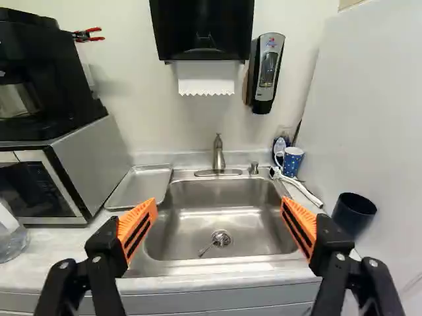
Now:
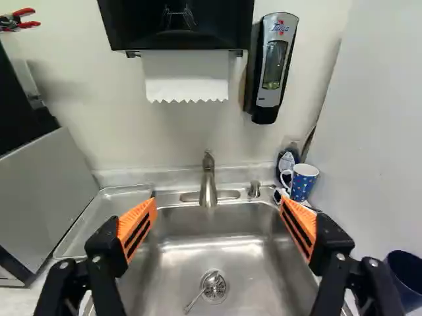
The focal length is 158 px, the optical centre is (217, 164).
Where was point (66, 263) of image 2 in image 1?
on the gripper
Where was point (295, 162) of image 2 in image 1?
[287, 145]
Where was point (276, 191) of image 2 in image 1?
[271, 169]
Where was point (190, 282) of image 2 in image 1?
[202, 237]
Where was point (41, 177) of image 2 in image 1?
[98, 148]
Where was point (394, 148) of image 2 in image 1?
[348, 126]
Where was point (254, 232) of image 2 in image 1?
[253, 203]
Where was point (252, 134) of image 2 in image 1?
[252, 124]
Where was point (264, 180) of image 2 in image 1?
[262, 162]
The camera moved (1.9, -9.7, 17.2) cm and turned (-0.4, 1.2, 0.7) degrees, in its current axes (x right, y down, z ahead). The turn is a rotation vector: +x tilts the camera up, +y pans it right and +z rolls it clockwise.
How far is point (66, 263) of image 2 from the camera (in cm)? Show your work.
Same point in image 1: it moves with the camera, so can't triangulate
Depth ≈ 10.0 cm
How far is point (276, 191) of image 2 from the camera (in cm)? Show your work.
Same point in image 1: (271, 169)
Lens distortion: small
With the camera's turn undone = (271, 169) rotated by (0.4, -1.2, -0.7) degrees = (267, 167)
Parallax in y = 167 - 191 = -24 px
Pixels from centre = 167 - 164 = 3 px
Depth = (focal length · move down - pixels from centre · move ahead) / parallax = (158 · (-9.7) - 3 · 17.2) / (-24) = (-1532.6 - 51.6) / (-24) = -1584.2 / (-24) = 66.0 cm
